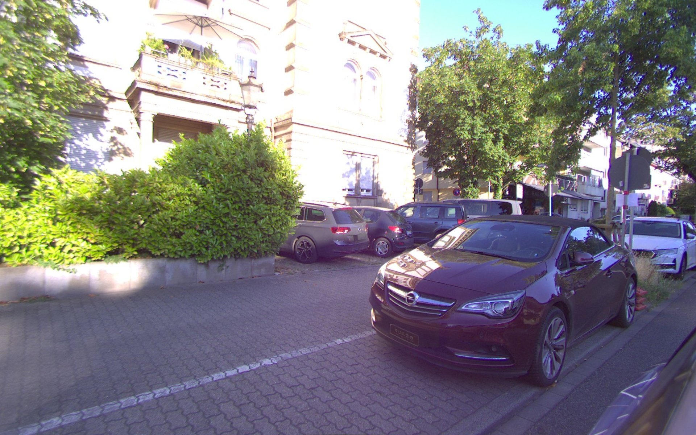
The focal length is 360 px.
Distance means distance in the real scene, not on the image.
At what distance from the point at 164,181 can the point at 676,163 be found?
31.7 m

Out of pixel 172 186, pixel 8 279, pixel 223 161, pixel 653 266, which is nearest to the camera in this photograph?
pixel 8 279

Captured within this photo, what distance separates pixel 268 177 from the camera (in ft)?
22.9

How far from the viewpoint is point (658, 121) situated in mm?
22549

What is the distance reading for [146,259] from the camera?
5.71 m

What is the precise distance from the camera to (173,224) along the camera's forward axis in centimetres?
579

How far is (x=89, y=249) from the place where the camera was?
515cm

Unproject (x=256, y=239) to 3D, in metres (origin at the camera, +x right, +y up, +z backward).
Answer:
(-1.61, -0.47, -6.64)

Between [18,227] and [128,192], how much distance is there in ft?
4.59

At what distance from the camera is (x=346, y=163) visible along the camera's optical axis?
1636 cm

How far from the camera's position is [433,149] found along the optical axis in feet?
66.2

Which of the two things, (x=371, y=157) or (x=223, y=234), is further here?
(x=371, y=157)

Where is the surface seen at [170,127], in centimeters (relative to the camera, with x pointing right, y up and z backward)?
(-613, 295, -1276)

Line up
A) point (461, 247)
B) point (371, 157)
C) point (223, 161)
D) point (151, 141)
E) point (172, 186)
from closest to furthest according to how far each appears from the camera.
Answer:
point (461, 247) → point (172, 186) → point (223, 161) → point (151, 141) → point (371, 157)

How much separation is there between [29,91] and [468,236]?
6328 mm

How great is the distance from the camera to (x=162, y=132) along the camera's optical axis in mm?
12653

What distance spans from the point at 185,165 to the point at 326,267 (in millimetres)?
3674

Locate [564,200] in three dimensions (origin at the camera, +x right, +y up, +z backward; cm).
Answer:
(2252, 128, -3658)

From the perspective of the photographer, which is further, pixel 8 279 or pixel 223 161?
pixel 223 161

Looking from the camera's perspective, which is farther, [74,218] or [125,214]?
[125,214]

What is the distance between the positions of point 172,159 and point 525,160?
22.8m

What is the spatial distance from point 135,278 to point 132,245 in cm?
57

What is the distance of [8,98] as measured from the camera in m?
5.28
